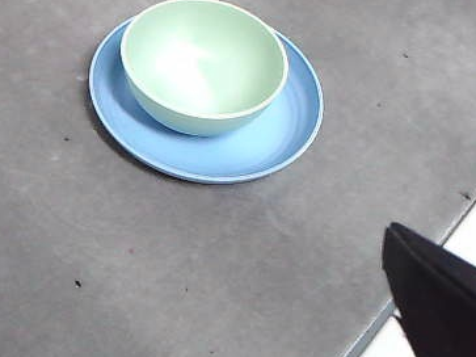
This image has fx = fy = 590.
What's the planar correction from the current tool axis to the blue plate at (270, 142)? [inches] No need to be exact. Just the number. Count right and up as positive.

3, -5

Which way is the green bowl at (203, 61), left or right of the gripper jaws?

right

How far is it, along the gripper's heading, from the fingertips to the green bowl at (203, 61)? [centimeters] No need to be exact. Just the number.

42

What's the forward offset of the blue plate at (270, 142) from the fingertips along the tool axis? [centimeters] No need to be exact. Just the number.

35

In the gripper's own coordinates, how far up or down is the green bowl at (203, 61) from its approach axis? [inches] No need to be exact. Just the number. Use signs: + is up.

-3

